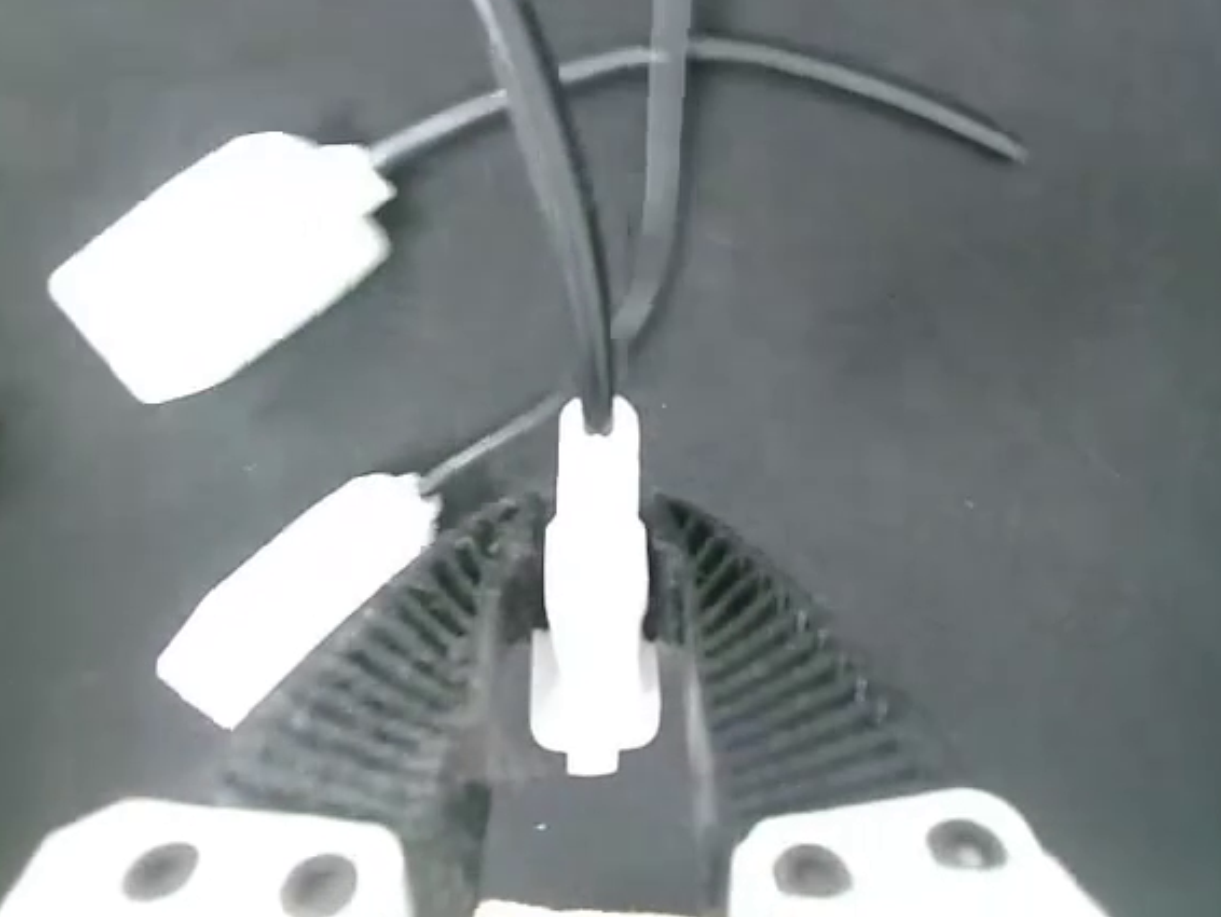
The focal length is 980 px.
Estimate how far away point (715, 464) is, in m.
0.201
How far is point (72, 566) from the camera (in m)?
0.208
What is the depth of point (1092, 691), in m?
0.210
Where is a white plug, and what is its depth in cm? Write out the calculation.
Position in the image: (594, 635)
Endpoints: (542, 586), (650, 586)
Apparent size = 650 − 542 = 108 px
Physical size ≈ 1.3 cm
Distance = focal length × physical size / apparent size = 980 × 1.3 / 108 = 11.8 cm
